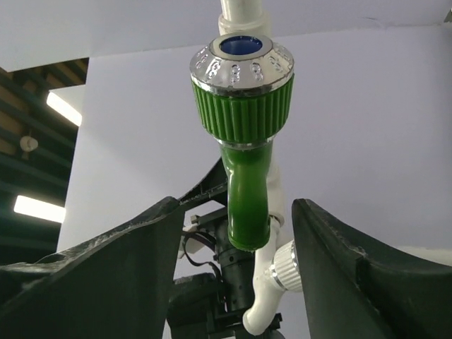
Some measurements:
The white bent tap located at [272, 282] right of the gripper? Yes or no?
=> Yes
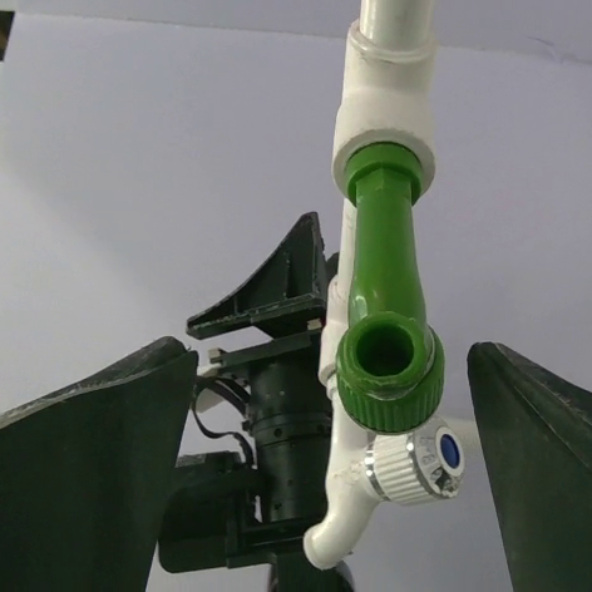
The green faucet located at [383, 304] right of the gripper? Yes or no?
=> Yes
